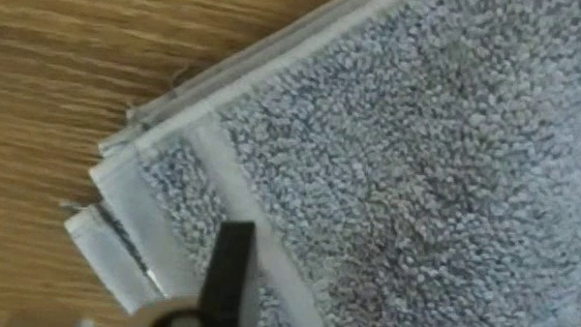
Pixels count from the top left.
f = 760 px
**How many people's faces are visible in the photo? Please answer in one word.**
Zero

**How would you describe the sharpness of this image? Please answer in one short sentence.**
The image is somewhat soft and lacks fine detail.

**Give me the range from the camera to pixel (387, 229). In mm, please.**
226

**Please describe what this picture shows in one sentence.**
The picture shows a folded grey towel with pale bands near its edge lying on a brown wood-grain surface, with a dark gripper part visible at the bottom.

